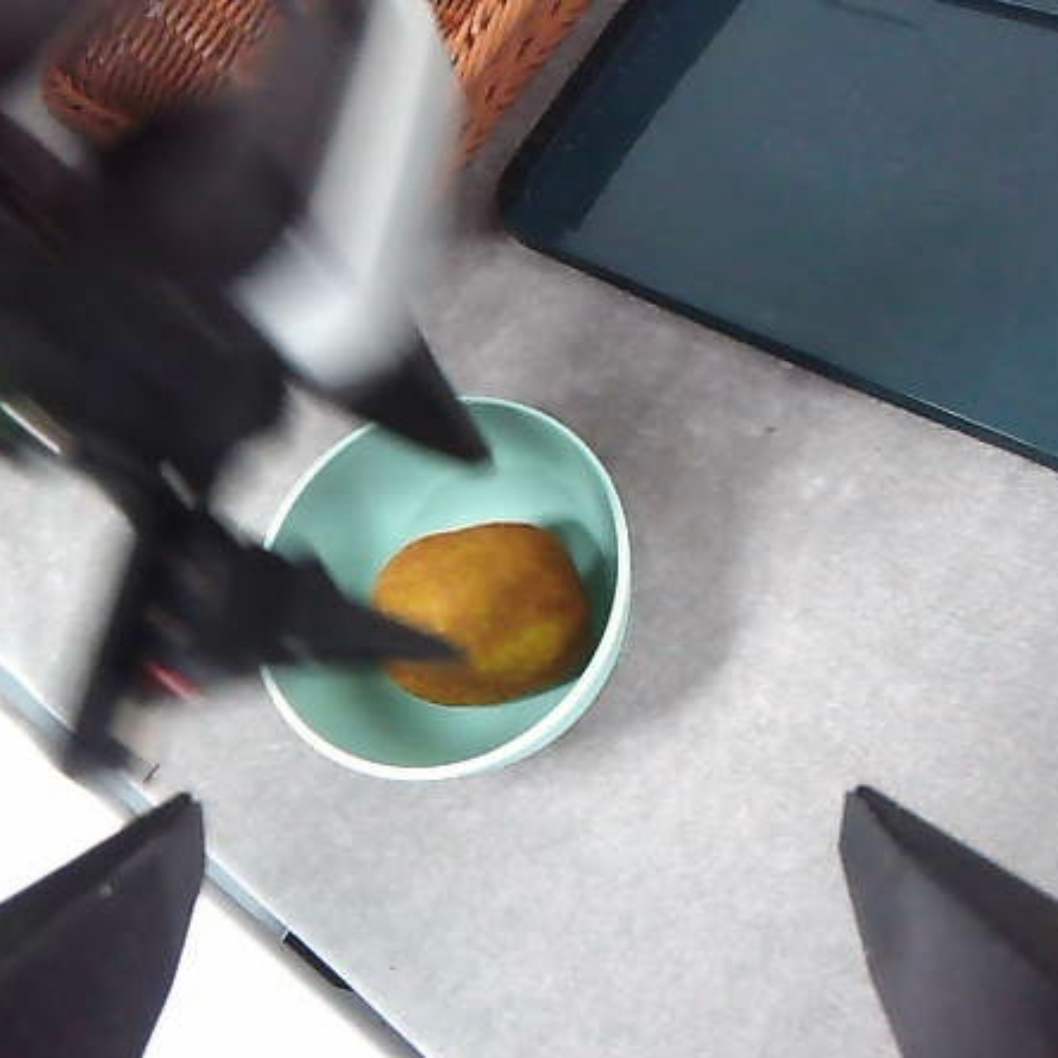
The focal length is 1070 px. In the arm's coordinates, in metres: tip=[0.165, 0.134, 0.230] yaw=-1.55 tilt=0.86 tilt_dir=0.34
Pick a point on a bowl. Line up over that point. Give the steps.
Bowl: at (576, 512)
Going straight down, the gripper lands at: (772, 971)
Error right in the picture: about -0.049 m
Error up in the picture: about 0.141 m
Picture right, in the arm's axes = (cos(yaw), sin(yaw)) = (cos(-1.55), sin(-1.55)) = (0.021, -1.000)
Picture up, in the arm's axes = (-sin(yaw), cos(yaw)) = (1.000, 0.021)
Move = error right * picture right + error up * picture up = -0.049 * (0.021, -1.000) + 0.141 * (1.000, 0.021) = (0.140, 0.052) m
Goal = tip + move = (0.165, 0.134) + (0.140, 0.052) = (0.305, 0.186) m
Length of the move = sqrt(0.140^2 + 0.052^2) = 0.149 m
Lined up before the move (within 0.02 m)? 0.149 >= 0.02, so no
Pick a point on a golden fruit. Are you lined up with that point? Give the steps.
Golden fruit: at (481, 607)
Going straight down, the gripper lands at: (772, 971)
Error right in the picture: about -0.071 m
Error up in the picture: about 0.098 m
Picture right, in the arm's axes = (cos(yaw), sin(yaw)) = (cos(-1.55), sin(-1.55)) = (0.021, -1.000)
Picture up, in the arm's axes = (-sin(yaw), cos(yaw)) = (1.000, 0.021)
Move = error right * picture right + error up * picture up = -0.071 * (0.021, -1.000) + 0.098 * (1.000, 0.021) = (0.097, 0.073) m
Goal = tip + move = (0.165, 0.134) + (0.097, 0.073) = (0.262, 0.207) m
Length of the move = sqrt(0.097^2 + 0.073^2) = 0.121 m
Lined up (within 0.02 m)? 0.121 >= 0.02, so no
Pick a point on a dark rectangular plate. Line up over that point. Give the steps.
Dark rectangular plate: at (907, 212)
Going straight down, the gripper lands at: (772, 971)
Error right in the picture: about 0.067 m
Error up in the picture: about 0.244 m
Picture right, in the arm's axes = (cos(yaw), sin(yaw)) = (cos(-1.55), sin(-1.55)) = (0.021, -1.000)
Picture up, in the arm's axes = (-sin(yaw), cos(yaw)) = (1.000, 0.021)
Move = error right * picture right + error up * picture up = 0.067 * (0.021, -1.000) + 0.244 * (1.000, 0.021) = (0.245, -0.062) m
Goal = tip + move = (0.165, 0.134) + (0.245, -0.062) = (0.410, 0.072) m
Length of the move = sqrt(0.245^2 + (-0.062)^2) = 0.253 m
Lined up before the move (within 0.02 m)? 0.253 >= 0.02, so no
